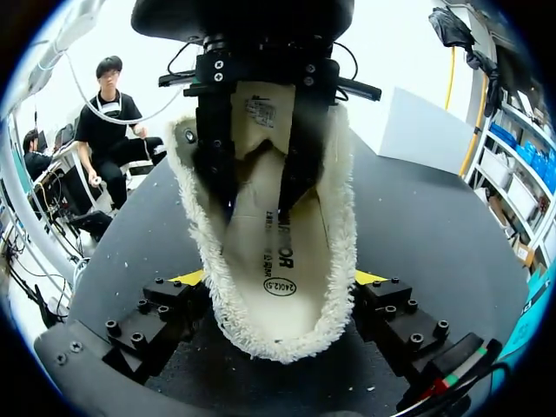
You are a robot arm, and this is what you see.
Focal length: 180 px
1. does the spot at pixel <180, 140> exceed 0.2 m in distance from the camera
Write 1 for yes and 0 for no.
0
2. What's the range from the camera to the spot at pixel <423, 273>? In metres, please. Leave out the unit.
0.118
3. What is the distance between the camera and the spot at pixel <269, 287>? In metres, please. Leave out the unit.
0.091
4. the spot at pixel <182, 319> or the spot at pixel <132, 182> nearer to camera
spot at pixel <182, 319>
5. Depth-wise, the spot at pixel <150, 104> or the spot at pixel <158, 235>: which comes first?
spot at pixel <158, 235>
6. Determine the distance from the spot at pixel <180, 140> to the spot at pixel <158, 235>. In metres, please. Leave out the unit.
0.092
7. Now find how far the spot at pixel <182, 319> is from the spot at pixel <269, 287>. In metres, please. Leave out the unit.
0.048
